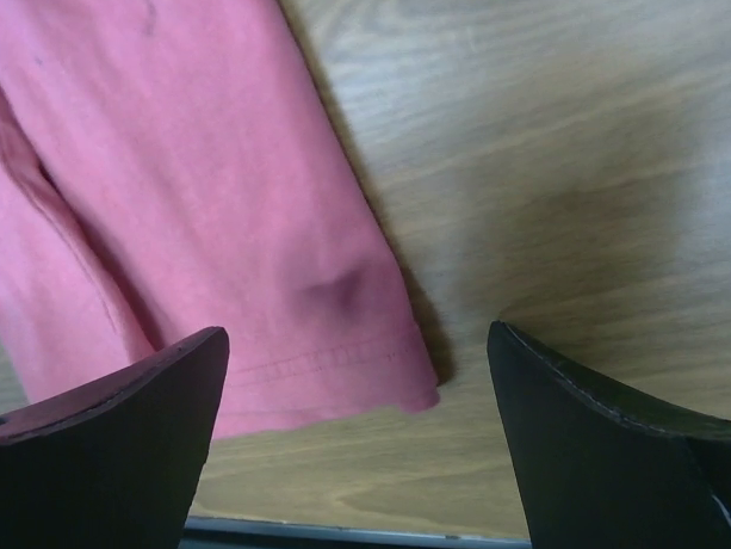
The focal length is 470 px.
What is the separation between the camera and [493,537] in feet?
0.611

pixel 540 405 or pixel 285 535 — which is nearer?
pixel 540 405

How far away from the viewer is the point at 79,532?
3.00 inches

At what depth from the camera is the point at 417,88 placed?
13.1 centimetres

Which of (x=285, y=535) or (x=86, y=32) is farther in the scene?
(x=285, y=535)

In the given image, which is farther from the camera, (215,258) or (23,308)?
(23,308)

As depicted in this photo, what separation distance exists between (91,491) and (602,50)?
0.140m

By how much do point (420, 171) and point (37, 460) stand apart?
0.112 m

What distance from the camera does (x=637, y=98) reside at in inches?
4.40

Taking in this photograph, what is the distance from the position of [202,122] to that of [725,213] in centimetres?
15.9

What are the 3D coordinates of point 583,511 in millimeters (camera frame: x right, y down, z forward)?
(39, 42, 82)

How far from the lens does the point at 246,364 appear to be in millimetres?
203

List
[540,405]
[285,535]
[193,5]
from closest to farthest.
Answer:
[540,405]
[193,5]
[285,535]

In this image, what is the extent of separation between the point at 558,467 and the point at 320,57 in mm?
124

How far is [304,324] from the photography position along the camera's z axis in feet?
0.596

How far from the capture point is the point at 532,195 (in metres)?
0.130

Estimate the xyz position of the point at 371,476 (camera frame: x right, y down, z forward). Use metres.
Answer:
(0.003, 0.086, 0.201)

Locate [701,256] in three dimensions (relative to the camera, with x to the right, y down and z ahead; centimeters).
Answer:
(8.7, -0.5, 11.9)

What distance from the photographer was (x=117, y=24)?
16.3 centimetres

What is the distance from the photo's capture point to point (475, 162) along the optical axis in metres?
0.133

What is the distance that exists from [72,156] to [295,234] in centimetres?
10.8

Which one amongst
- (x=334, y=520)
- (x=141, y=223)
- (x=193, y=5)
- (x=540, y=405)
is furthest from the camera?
(x=334, y=520)
